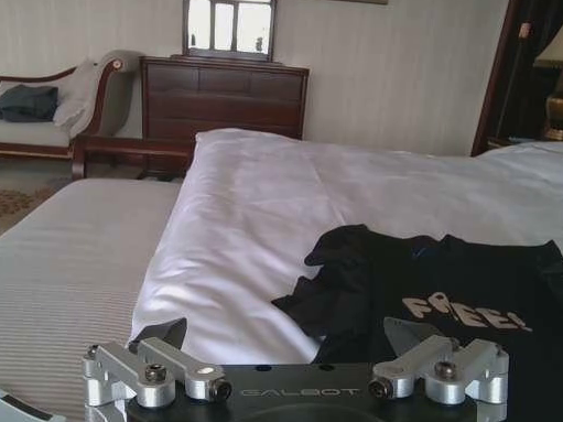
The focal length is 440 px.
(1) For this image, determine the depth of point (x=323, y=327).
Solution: 47.2 centimeters
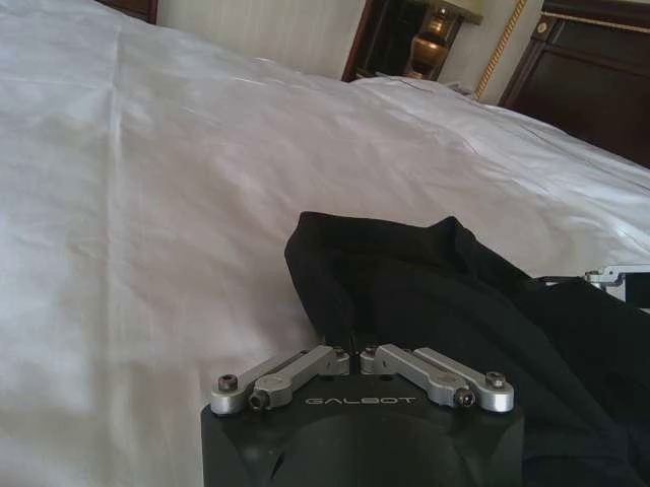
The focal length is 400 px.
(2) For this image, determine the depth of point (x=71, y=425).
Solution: 15.4 centimeters
